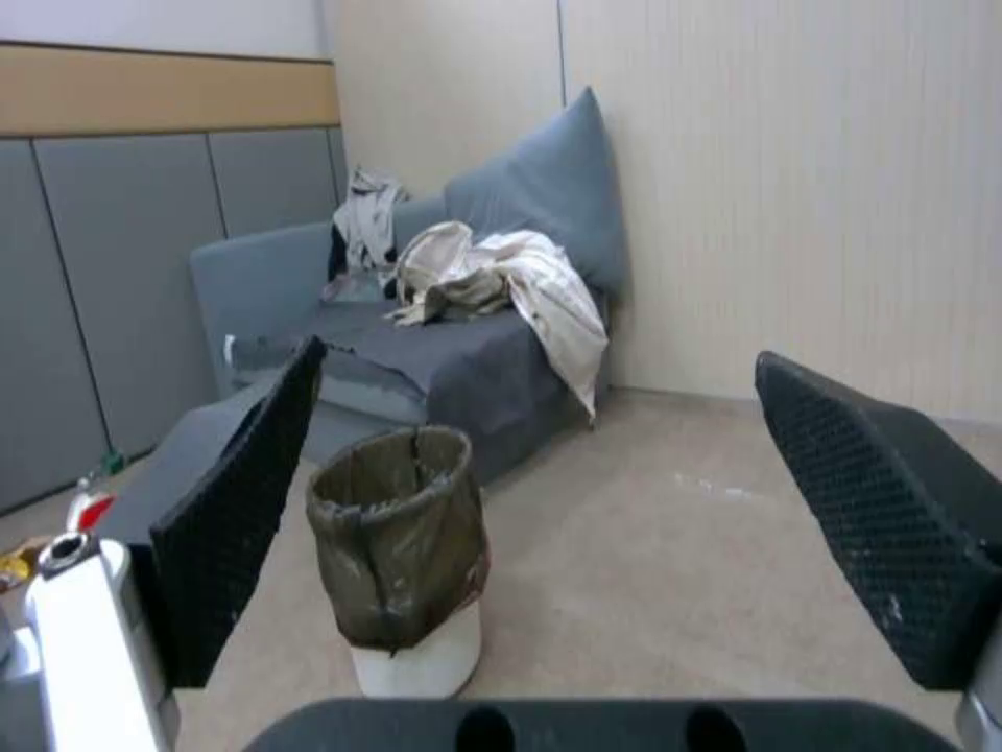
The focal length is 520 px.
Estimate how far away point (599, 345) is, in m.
1.364
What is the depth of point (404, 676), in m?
0.684
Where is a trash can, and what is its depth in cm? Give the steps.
Pixel: (403, 560)
Endpoints: (321, 582), (487, 551)
Apparent size = √((487 − 321)² + (582 − 551)²) = 169 px
Actual size ≈ 22.4 cm
Distance = focal length × actual size ÷ apparent size = 520 × 22.4 ÷ 169 = 68.9 cm
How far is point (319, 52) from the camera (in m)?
2.275
